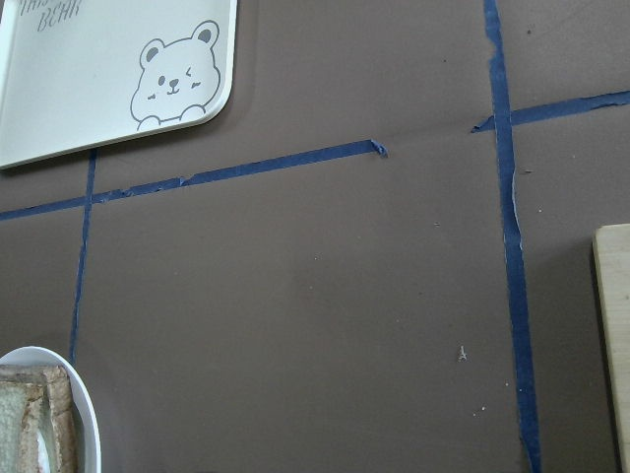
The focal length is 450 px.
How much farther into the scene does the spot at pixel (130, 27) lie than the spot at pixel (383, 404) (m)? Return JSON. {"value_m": 0.199}
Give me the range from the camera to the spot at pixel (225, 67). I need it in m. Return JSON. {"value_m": 0.410}
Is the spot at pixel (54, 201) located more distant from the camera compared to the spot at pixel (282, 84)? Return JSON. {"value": true}
